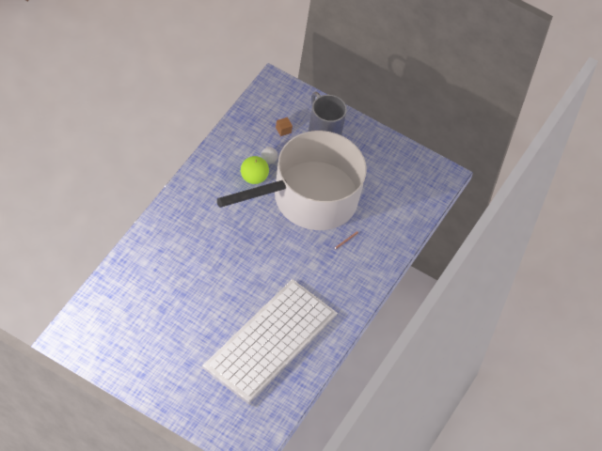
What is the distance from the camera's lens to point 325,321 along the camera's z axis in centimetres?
373.8

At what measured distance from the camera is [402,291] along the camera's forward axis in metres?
4.78

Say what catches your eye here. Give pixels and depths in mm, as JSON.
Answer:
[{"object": "mug", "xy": [327, 114], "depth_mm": 4051}, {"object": "block", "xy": [284, 126], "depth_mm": 4012}]

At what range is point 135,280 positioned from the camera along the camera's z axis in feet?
12.35

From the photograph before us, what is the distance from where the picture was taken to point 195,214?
12.725 ft

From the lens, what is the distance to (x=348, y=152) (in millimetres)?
3925

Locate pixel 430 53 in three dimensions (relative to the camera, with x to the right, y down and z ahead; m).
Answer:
(0.313, -0.418, 4.149)

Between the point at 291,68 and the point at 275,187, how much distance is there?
57.12 inches

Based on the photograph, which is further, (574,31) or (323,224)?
(574,31)

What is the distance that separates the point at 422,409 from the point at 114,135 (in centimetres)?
152.9

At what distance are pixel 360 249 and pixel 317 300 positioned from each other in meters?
0.18

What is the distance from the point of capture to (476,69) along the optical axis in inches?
161.54

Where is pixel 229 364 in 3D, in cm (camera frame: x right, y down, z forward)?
(-15.1, 29.6, 365.0)

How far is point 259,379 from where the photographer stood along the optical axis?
11.930ft

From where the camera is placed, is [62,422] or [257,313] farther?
[257,313]

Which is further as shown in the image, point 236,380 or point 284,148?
point 284,148

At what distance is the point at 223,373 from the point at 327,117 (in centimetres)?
74.6

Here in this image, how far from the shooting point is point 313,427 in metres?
4.51
